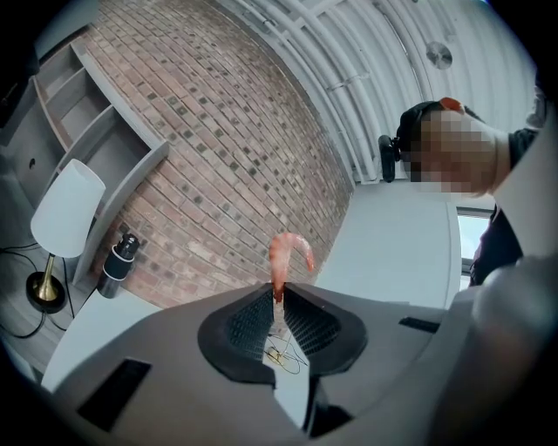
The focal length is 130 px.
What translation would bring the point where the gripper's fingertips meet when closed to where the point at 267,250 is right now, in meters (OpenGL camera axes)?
(-0.070, -0.124, -0.664)

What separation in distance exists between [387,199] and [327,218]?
855 millimetres

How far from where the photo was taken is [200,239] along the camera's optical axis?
53.9 centimetres

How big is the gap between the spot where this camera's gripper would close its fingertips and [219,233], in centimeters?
55.8

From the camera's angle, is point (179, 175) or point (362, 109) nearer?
point (179, 175)

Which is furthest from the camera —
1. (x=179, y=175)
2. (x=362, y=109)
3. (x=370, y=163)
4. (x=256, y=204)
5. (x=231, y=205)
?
(x=370, y=163)

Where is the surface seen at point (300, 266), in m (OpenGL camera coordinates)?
(0.177, -0.352, -0.984)

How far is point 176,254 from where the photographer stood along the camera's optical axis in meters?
0.475

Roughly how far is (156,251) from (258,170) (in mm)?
625

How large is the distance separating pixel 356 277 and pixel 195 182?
4.368 feet

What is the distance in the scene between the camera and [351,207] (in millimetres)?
1474

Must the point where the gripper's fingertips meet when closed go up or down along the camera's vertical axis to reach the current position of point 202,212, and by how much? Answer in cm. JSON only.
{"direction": "up", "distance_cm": 9.2}

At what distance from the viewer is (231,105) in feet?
1.796

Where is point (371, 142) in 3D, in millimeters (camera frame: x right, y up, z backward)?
(1099, 918, -1210)

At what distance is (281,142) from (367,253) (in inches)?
46.91

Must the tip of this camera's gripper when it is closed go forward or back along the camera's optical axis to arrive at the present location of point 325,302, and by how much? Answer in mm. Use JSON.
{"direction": "back", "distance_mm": 40}

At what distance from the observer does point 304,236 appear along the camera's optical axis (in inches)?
38.74

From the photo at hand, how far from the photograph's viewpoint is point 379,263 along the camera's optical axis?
0.960 m

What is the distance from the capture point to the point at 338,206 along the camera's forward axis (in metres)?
1.313

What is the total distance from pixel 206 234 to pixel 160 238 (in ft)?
0.638

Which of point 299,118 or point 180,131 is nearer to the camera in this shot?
point 180,131

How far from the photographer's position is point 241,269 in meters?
0.677

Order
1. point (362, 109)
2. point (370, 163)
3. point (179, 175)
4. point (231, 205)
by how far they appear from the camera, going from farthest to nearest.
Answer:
point (370, 163) > point (362, 109) > point (231, 205) > point (179, 175)

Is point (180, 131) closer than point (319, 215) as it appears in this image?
Yes

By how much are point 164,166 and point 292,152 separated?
2.454ft

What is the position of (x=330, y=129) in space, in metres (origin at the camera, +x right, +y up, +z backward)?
(0.549, 0.947, -1.146)

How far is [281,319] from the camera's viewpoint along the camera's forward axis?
2.964 feet
